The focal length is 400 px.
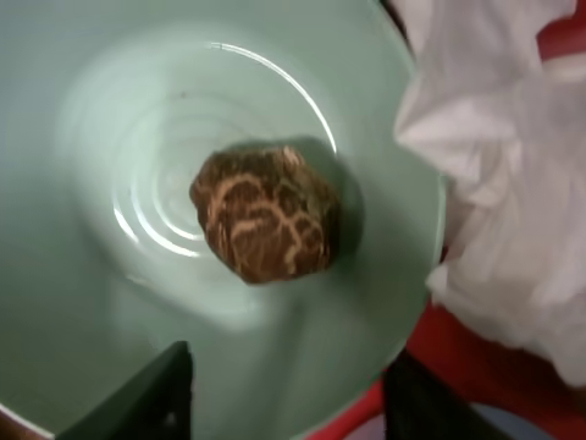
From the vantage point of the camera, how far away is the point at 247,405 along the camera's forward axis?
0.10 metres

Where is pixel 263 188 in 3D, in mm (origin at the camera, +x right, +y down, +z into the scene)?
(-7, -7, 91)

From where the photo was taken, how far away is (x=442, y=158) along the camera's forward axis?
0.211 ft

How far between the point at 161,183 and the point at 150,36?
0.04 metres

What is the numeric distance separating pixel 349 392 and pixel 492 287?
37 millimetres

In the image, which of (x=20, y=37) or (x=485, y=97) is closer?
(x=485, y=97)

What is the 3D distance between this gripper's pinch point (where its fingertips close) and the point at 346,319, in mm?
18

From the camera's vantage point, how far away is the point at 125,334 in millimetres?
116

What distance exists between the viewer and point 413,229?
84 mm

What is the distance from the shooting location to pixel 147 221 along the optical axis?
12.3 centimetres

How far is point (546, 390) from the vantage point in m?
0.14

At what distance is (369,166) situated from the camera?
100mm

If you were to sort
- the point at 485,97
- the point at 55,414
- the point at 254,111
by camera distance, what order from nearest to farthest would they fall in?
the point at 485,97
the point at 55,414
the point at 254,111

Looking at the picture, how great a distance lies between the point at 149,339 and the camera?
0.12 m

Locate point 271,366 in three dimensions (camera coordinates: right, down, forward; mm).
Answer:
(-6, 39, 106)

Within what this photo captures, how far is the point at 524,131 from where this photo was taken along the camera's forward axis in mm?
62

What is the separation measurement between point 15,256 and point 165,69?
0.07 m

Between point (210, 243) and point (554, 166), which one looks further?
point (210, 243)

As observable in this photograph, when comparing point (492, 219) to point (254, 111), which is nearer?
point (492, 219)

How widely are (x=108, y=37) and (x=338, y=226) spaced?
8.0 centimetres

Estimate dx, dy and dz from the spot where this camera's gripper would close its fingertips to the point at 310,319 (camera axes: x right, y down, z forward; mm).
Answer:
(6, -7, 13)

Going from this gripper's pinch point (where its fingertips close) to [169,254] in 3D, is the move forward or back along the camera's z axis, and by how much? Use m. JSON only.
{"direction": "forward", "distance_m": 0.030}

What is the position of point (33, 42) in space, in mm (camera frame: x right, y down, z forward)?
(-64, -44, 96)

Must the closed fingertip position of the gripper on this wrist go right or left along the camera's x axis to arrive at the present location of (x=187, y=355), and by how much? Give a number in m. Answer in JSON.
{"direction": "left", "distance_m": 0.023}

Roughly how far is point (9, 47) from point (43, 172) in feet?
0.11

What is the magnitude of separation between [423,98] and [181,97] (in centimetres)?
7.8

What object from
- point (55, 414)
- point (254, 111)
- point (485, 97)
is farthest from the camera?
point (254, 111)
